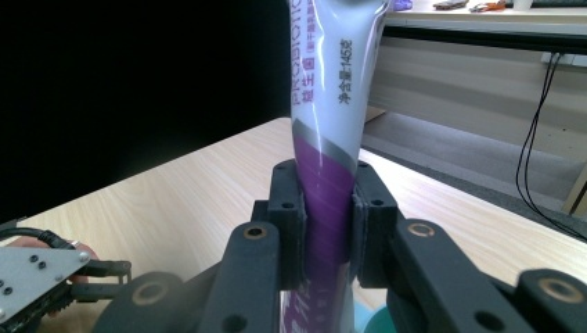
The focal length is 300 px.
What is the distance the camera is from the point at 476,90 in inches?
52.09

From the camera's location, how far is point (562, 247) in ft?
1.083

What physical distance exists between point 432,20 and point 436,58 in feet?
0.835

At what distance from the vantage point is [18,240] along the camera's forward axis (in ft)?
0.740

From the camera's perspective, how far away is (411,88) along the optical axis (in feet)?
5.159

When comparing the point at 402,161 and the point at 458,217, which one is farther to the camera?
the point at 402,161

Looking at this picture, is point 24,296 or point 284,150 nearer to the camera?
point 24,296

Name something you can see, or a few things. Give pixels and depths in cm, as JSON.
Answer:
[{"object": "tube", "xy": [332, 83], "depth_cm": 7.7}]

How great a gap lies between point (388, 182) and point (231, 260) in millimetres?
432

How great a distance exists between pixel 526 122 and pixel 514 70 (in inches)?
8.78

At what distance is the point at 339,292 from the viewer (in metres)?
0.092

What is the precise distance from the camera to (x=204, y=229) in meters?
0.414

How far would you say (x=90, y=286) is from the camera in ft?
0.879

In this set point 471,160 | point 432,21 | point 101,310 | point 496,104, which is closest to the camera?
point 101,310

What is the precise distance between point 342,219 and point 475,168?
179.1 cm

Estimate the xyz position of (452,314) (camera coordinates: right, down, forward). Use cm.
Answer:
(2.5, 2.3, 4.7)

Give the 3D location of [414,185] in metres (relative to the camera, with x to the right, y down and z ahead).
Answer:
(0.182, 0.029, 0.449)

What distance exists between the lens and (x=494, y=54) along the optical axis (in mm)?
1204
